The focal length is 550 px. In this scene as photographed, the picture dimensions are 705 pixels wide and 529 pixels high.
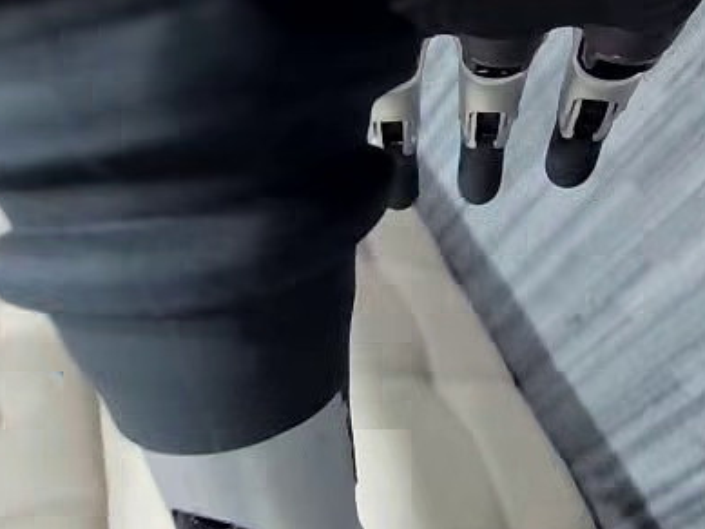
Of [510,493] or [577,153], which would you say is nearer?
[577,153]

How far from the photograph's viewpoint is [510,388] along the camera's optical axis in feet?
2.45

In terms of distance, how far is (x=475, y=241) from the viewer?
878mm

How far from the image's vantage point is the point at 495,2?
0.07 metres

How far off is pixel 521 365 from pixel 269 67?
780mm

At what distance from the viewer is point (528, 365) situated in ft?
2.49

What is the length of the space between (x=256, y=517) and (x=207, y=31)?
5.4 cm

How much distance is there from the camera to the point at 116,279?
0.06m

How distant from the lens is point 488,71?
145 millimetres

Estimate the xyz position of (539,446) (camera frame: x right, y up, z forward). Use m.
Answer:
(0.244, -0.238, 0.684)

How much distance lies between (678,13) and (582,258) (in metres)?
0.69

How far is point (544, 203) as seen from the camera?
786 millimetres

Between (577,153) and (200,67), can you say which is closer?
(200,67)

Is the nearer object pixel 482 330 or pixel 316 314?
pixel 316 314

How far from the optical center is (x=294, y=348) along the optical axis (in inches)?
2.45

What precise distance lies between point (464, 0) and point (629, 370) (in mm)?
681

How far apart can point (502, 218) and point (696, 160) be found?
282 mm

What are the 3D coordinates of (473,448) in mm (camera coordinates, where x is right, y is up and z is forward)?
(145, -219, 629)

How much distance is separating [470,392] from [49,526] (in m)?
0.72

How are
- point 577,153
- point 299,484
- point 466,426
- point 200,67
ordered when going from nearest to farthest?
point 200,67 → point 299,484 → point 577,153 → point 466,426

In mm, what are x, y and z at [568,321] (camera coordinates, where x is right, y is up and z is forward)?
(294, -78, 722)

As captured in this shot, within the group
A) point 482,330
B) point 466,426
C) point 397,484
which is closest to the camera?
point 397,484

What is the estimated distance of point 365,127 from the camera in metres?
0.06
